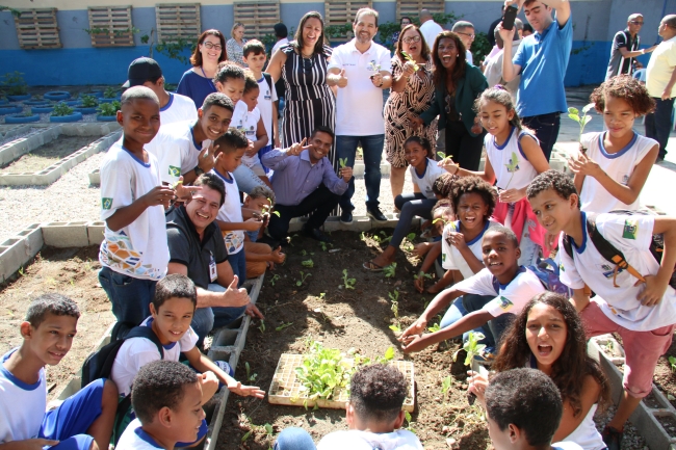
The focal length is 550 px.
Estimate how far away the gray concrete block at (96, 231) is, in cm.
578.5
